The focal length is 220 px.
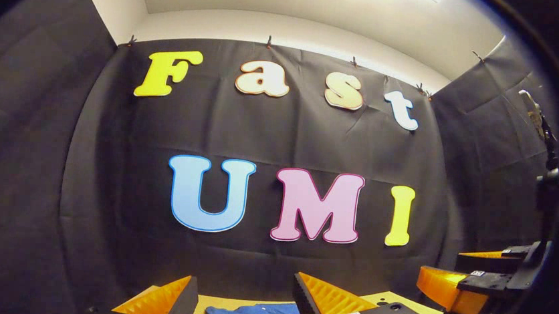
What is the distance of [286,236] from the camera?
2.467ft

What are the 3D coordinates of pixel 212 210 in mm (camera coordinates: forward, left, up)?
(745, 247, -227)

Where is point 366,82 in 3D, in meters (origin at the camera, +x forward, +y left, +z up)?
(1.050, -0.490, 0.473)

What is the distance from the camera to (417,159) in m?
0.909

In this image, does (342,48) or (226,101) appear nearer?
(226,101)

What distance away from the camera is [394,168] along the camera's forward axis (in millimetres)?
882

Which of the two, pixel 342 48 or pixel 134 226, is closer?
pixel 134 226

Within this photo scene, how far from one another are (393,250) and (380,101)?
81.1 centimetres

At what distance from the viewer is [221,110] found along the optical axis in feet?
2.880

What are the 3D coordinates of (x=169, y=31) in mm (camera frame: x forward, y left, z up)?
(1072, 672, 1014)

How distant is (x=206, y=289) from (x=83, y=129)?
93.0cm

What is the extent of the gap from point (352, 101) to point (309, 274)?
35.34 inches

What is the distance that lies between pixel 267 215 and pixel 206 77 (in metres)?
0.760

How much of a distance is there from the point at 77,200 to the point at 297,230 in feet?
2.900

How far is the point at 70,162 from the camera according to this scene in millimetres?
531

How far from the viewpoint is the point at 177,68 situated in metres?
0.887

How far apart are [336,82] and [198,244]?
107.3 centimetres

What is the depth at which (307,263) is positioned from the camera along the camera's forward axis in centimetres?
72.1

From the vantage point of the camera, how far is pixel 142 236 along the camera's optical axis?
26.76 inches

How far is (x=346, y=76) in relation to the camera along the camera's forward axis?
104.8cm

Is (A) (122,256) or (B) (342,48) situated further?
(B) (342,48)
